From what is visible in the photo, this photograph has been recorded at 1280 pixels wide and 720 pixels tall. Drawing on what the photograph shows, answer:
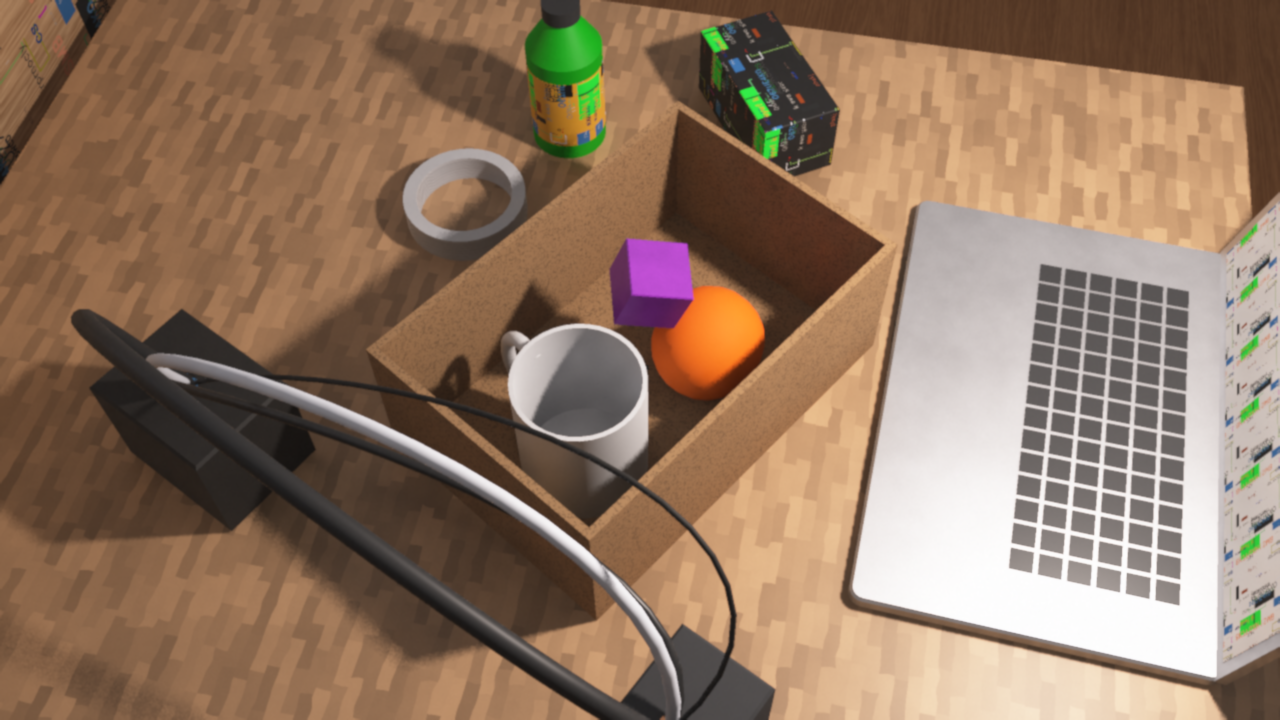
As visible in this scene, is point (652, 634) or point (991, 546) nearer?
point (652, 634)

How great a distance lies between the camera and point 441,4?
3.965ft

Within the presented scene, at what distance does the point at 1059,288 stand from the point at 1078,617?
0.880 feet

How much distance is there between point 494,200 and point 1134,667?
0.591m

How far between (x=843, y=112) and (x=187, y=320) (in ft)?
1.848

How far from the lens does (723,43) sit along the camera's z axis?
1.083 m

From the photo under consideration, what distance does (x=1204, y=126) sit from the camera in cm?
111.6

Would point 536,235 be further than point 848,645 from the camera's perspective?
Yes

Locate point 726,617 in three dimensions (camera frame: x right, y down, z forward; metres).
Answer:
(0.057, 0.170, 0.875)

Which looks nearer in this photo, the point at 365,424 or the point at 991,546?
the point at 365,424

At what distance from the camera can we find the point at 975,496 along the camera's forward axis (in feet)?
2.985

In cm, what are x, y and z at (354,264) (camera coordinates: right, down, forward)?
(-22.5, -7.5, 104.2)

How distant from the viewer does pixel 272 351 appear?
99.7 cm

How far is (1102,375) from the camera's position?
3.163ft

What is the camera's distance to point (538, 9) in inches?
47.39

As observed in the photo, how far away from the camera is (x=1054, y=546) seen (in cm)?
88.7

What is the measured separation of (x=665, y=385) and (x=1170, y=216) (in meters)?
0.438
